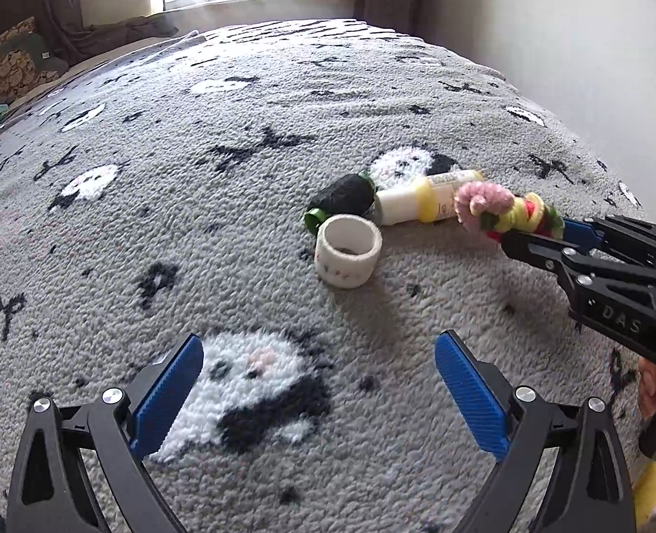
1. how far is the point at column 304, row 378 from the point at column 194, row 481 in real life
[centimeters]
Roughly 7.5 cm in a straight line.
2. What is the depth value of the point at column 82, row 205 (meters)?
0.190 m, roughly.
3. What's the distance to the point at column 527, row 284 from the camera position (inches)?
Depth: 6.5 in.
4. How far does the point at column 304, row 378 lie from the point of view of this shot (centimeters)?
Roughly 13.1 cm from the viewpoint.
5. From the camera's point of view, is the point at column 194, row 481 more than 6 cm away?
yes
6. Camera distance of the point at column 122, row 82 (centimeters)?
That's 39.0 cm.
